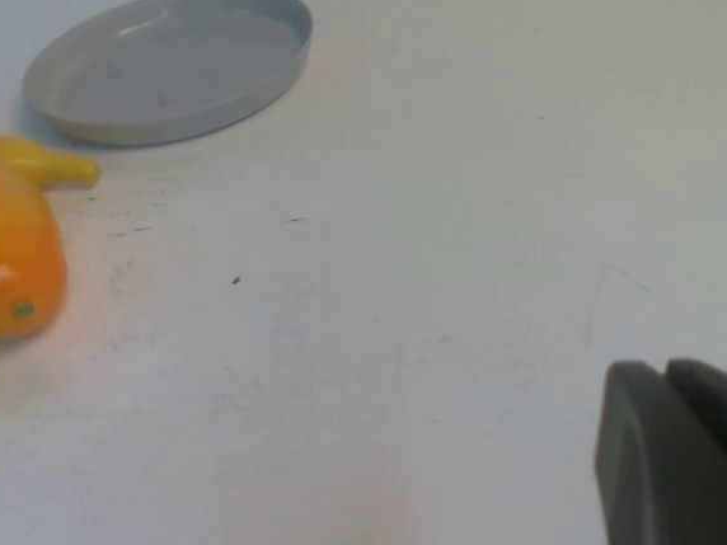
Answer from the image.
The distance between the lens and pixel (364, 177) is 38.7 cm.
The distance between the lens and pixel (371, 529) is 24.4 cm.
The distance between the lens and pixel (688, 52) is 44.8 cm.
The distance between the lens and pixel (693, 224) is 33.7 cm.
